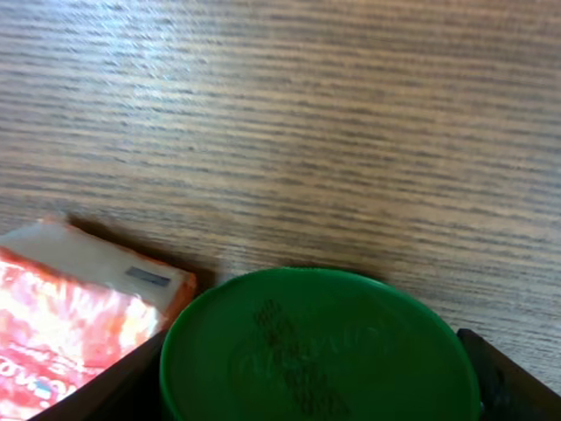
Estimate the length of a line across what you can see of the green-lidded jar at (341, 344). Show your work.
Physical span ~ 5.9 cm
Edges: (165, 344), (459, 344)
Span in pixels = 459 - 165 = 294 px
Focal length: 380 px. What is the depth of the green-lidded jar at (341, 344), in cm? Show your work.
Distance = focal length * physical span / span in pixels = 380 * 5.9 / 294 = 7.6 cm
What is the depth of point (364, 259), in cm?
11.4
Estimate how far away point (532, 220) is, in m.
0.106
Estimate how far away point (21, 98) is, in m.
0.112
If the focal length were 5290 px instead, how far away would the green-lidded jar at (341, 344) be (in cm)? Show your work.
Distance = focal length * physical span / span in pixels = 5290 * 5.9 / 294 = 106.2 cm
